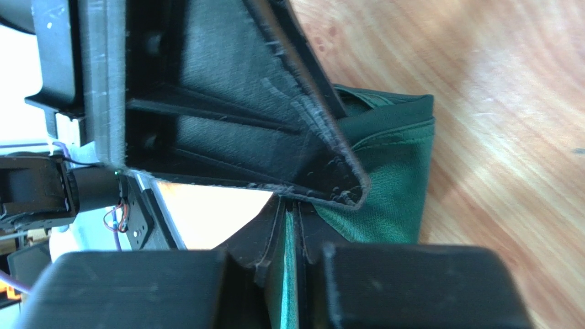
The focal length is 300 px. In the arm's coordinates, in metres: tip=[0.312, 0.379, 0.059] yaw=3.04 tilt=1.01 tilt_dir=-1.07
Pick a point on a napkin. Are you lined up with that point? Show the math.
Napkin: at (391, 185)
Going straight down, the gripper lands at: (334, 185)
Offset right in the picture ≈ 0.041 m
Offset up in the picture ≈ 0.006 m
Picture right, in the arm's axes = (cos(yaw), sin(yaw)) = (cos(3.04), sin(3.04)) = (-0.995, 0.101)
Picture up, in the arm's axes = (-sin(yaw), cos(yaw)) = (-0.101, -0.995)
Move = offset right × picture right + offset up × picture up = 0.041 × (-0.995, 0.101) + 0.006 × (-0.101, -0.995) = (-0.041, -0.002) m
Target = tip + move = (0.312, 0.379) + (-0.041, -0.002) = (0.271, 0.377) m
Distance to move = √((-0.041)² + (-0.002)²) = 0.041 m
Lined up (within 0.02 m)? 0.041 ≥ 0.02, so no
